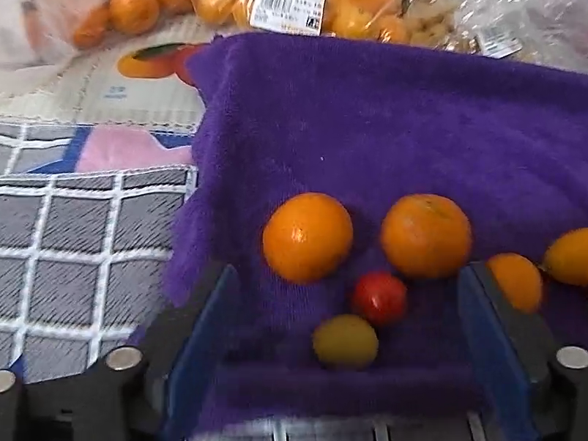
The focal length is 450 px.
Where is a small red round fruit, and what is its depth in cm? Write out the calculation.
Position in the image: (380, 296)
Edge pixels: (366, 320), (394, 276)
Size in the image = sqrt((394 - 366)^2 + (320 - 276)^2) = 52 px
Real size ≈ 2.2 cm
Distance from the camera = focal length * real size / size in the image = 450 * 2.2 / 52 = 19.0 cm
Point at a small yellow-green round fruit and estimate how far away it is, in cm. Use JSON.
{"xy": [345, 342], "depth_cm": 16.5}
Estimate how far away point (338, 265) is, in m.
0.196
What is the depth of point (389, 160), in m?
0.259
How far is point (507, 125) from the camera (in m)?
0.294
